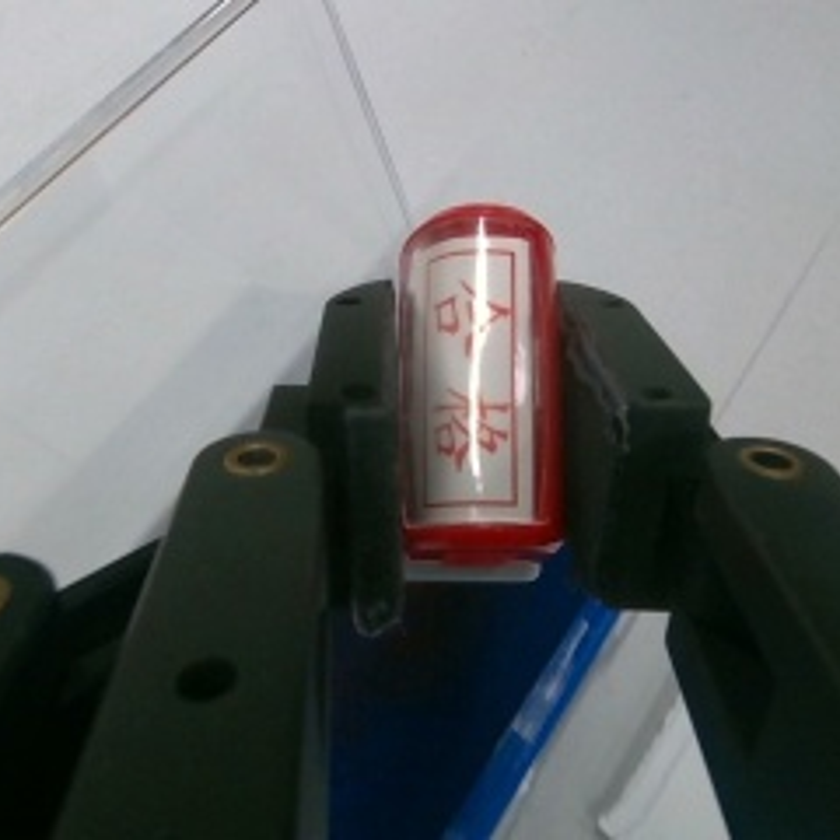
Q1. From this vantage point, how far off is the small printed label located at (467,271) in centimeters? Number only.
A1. 9.9

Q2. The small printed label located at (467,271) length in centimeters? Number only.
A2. 3.6

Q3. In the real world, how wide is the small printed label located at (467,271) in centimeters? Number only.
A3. 1.5

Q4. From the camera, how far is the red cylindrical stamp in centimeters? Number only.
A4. 9.8

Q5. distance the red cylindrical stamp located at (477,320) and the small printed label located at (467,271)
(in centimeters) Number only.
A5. 0.7

